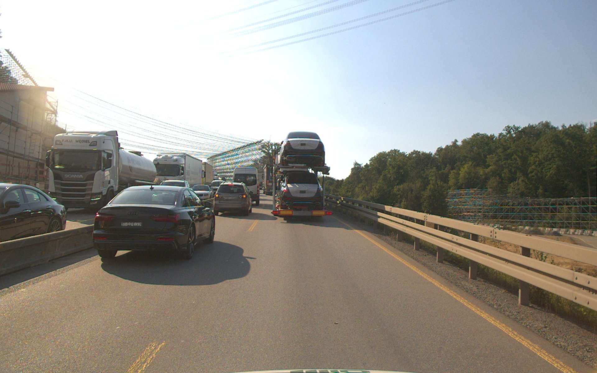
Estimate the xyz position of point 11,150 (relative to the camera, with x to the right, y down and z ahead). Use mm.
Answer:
(-21286, -2279, 36660)

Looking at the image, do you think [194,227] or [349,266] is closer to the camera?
[349,266]

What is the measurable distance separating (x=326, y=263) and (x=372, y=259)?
1.27 metres

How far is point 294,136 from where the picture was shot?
69.1ft

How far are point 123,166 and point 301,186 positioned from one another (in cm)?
1148

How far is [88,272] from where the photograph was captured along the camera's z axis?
8.74 metres

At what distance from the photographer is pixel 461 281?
27.7 ft

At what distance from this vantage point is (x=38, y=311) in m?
6.02

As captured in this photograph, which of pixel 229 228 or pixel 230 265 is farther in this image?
pixel 229 228

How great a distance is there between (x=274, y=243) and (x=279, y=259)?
2.82 meters

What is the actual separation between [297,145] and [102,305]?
48.7 ft

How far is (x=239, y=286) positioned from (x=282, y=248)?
4666 millimetres

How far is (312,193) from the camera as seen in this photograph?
20746 millimetres

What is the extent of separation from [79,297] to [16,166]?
36116mm

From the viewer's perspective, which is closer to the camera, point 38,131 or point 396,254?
point 396,254

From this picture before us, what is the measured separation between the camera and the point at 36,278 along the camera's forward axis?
26.0 ft

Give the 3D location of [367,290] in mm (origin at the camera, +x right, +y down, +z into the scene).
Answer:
(954, 1517, 7433)

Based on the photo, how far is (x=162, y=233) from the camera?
9.30m

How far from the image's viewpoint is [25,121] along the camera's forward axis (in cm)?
3852

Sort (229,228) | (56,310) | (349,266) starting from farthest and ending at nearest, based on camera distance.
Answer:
1. (229,228)
2. (349,266)
3. (56,310)

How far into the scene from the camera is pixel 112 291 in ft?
23.8

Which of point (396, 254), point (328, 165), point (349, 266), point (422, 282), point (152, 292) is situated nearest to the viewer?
point (152, 292)

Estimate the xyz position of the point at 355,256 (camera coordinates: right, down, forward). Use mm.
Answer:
(1149, 1529, 10964)
